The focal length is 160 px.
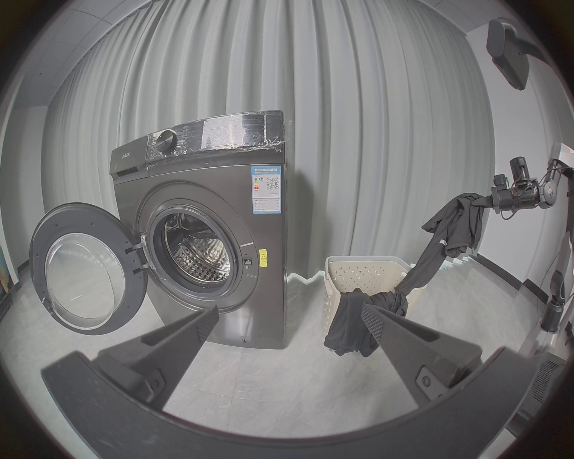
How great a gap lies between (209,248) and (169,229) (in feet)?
0.708

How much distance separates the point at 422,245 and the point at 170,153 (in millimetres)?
1642

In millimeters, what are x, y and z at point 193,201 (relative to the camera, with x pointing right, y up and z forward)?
(-246, 73, 373)

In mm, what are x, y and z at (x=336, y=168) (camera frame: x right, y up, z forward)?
(304, 368, 879)

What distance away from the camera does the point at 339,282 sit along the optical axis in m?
0.708

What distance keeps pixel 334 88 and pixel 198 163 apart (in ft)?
3.036

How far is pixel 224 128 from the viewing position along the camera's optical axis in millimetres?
302

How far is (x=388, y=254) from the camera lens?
101.4 centimetres

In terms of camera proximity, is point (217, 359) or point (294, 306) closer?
point (217, 359)

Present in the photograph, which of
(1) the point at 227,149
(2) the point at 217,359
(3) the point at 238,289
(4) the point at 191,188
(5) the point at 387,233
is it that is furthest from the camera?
(5) the point at 387,233

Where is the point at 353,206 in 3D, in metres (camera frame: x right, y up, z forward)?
(0.405, 0.134, 0.888)

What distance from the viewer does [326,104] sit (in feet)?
2.386

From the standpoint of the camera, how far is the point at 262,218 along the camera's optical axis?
37.2 cm

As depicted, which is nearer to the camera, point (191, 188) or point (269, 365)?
point (191, 188)

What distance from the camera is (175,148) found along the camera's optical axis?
12.17 inches

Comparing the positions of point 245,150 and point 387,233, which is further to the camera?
point 387,233

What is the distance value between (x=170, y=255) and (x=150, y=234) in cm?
13.6

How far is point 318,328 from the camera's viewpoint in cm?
68.2

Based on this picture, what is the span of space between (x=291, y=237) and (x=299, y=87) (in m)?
0.928

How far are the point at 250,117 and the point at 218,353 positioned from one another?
86.0cm

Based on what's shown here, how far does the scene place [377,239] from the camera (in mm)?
1031

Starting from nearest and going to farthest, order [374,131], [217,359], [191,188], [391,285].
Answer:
[191,188]
[217,359]
[391,285]
[374,131]

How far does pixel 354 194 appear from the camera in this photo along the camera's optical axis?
86.0 centimetres
